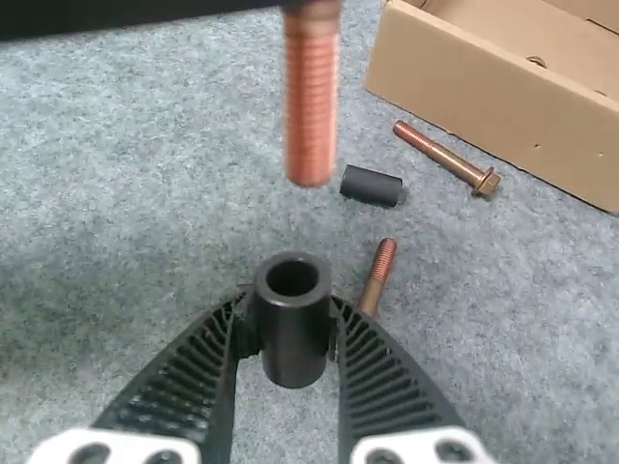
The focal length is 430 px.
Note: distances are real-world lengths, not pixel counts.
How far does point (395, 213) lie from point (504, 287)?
0.245ft

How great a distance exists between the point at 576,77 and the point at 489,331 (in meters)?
0.223

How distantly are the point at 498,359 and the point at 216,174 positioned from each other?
7.43 inches

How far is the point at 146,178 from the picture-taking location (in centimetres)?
25.5

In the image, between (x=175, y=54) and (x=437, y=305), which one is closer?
(x=437, y=305)

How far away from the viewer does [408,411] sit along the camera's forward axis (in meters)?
0.086

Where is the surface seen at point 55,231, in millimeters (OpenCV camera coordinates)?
(-141, -1, 234)

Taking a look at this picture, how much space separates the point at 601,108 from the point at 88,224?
27.8 cm

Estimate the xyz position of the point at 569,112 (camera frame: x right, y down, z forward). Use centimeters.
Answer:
(13.6, -6.5, 23.8)

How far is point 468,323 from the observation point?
0.778 ft

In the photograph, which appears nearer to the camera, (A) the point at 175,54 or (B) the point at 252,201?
(B) the point at 252,201

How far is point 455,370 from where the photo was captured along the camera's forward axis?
0.739 ft

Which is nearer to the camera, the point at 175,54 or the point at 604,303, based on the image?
the point at 604,303

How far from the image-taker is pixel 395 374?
9.6 cm

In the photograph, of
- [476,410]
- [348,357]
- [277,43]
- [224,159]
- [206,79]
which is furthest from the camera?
[277,43]

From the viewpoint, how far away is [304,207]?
25.8 cm

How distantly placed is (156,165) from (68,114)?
6.7 cm

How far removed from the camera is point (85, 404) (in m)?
0.200

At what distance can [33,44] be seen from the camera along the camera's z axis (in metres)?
0.291

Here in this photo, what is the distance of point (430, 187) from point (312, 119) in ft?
0.643

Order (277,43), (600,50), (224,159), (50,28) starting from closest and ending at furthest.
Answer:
(50,28) < (224,159) < (277,43) < (600,50)

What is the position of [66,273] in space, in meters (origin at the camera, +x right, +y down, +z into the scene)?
(-0.130, 0.021, 0.225)

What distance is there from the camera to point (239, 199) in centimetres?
25.6
